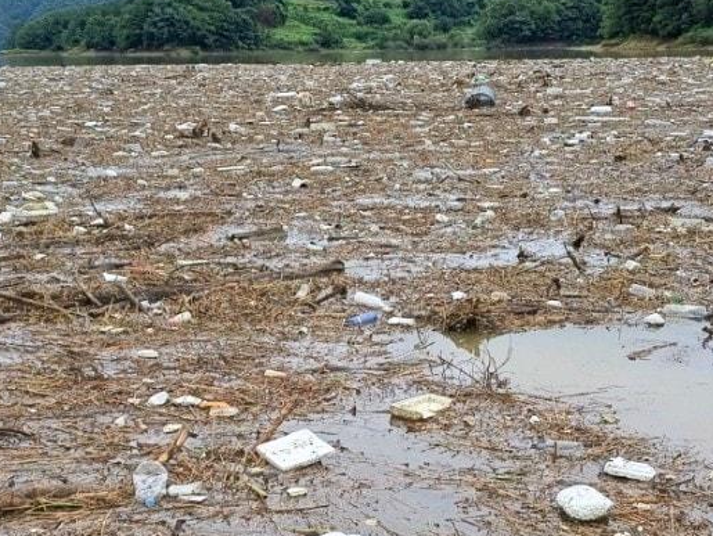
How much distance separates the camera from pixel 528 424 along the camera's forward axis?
3.81 meters

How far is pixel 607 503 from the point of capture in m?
3.09

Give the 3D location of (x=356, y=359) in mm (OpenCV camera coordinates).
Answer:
(-2, 391, 4576)

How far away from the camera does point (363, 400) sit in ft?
13.3

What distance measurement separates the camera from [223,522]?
306cm

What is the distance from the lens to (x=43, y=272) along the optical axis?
6031 mm

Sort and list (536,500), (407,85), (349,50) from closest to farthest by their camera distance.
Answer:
(536,500) → (407,85) → (349,50)

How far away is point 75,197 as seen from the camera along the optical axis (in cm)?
842

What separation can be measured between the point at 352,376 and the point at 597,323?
1.37m

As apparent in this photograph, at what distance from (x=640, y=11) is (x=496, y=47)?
10111 mm

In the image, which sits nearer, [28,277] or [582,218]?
[28,277]

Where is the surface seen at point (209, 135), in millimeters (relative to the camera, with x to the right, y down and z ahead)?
(-1644, -1471, 12102)

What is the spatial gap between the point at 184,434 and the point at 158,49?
75.7 m

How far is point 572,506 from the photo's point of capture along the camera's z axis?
3.08 metres

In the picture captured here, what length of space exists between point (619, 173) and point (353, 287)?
4.36 meters

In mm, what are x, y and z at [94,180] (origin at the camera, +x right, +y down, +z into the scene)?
(-2263, -748, 9281)

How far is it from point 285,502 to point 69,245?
3.92 meters

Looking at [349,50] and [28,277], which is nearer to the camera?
[28,277]

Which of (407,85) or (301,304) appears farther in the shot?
(407,85)

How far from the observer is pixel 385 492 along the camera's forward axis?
10.7 ft

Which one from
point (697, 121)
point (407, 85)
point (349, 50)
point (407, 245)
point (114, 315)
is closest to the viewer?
point (114, 315)

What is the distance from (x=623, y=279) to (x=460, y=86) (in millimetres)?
11859

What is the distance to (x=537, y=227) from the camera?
23.7ft
